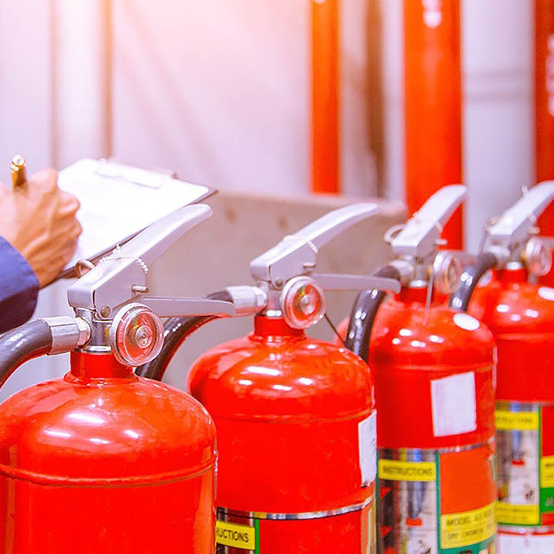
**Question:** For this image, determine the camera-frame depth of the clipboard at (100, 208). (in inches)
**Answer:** 47.3

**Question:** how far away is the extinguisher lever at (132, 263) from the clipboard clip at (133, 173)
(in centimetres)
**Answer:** 29.0

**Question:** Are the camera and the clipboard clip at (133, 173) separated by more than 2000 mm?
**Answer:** No.

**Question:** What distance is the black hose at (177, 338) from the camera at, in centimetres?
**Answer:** 103.8

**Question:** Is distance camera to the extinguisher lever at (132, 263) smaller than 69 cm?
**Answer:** No.

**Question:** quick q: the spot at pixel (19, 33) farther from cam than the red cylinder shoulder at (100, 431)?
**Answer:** Yes.

